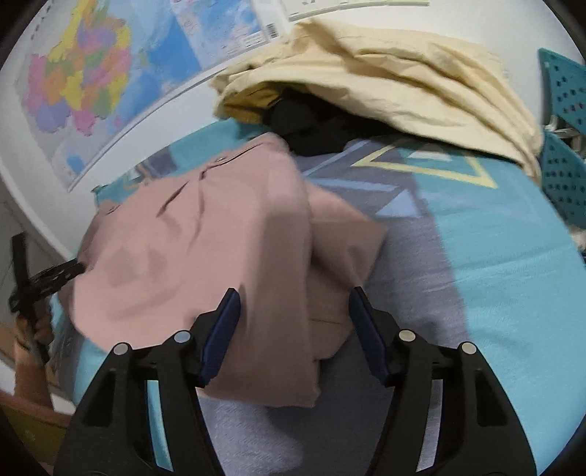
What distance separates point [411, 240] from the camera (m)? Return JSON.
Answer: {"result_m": 0.154}
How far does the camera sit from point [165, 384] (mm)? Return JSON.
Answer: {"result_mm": 48}
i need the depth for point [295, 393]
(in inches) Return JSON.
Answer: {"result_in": 3.7}
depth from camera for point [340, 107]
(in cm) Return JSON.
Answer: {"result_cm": 20.3}
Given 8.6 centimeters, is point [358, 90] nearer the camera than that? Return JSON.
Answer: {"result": false}
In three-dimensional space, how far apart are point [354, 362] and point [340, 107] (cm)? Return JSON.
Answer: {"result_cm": 22.4}
